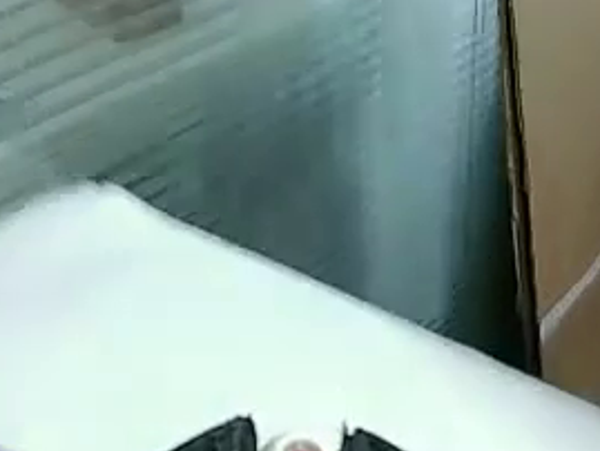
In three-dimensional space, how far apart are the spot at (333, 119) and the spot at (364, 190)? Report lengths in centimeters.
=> Roughly 11.1 centimeters
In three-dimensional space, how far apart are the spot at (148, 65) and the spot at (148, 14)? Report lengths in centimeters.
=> Roughly 4.3 centimeters
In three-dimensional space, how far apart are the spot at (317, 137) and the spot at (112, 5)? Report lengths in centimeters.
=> Roughly 29.7 centimeters
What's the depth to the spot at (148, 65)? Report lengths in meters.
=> Roughly 0.858 meters
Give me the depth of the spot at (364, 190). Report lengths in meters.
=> Roughly 1.127 meters
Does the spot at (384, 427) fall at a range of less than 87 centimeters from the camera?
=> Yes
